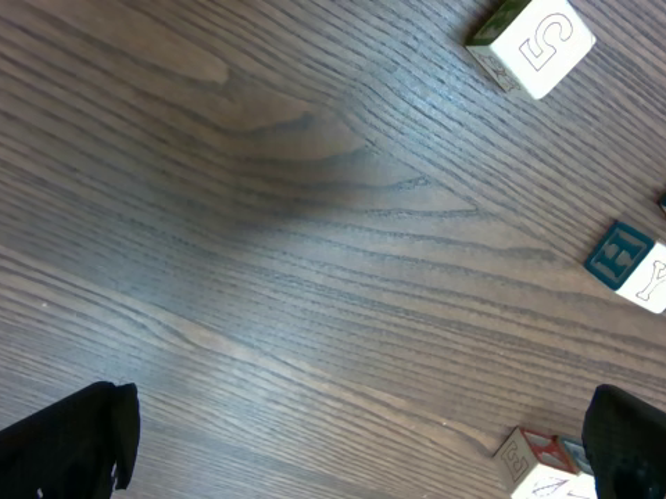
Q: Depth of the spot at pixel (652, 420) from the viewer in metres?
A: 0.073
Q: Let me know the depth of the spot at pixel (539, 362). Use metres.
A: 0.264
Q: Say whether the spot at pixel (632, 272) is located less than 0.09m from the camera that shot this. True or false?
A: false
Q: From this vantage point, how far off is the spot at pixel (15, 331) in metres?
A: 0.229
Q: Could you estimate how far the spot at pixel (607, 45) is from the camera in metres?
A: 0.195
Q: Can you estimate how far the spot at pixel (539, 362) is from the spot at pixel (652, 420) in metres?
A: 0.207
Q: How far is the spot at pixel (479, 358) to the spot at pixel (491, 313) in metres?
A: 0.030
